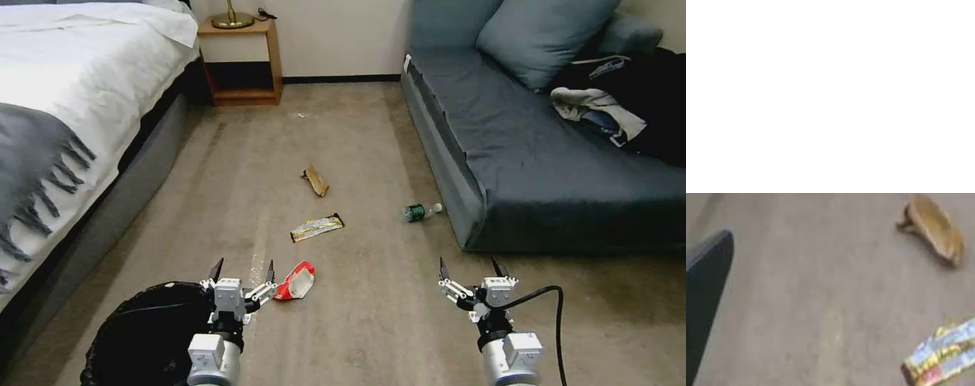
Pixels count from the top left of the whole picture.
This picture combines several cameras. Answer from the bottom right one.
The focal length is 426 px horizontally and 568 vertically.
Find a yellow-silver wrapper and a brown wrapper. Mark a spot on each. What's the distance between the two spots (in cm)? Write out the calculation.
Yellow-silver wrapper: pixel (965, 347), depth ≈ 65.6 cm
Brown wrapper: pixel (933, 228), depth ≈ 85.4 cm
Gap in the image plane ≈ 14.3 cm
Depth gap = 85.4 - 65.6 = 19.8 cm
Distance = √(gap in the image plane² + depth gap²) = √(14.3² + 19.8²) = 24.4 cm
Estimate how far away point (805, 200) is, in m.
1.097
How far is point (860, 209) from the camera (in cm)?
103.8
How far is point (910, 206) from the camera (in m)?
0.909
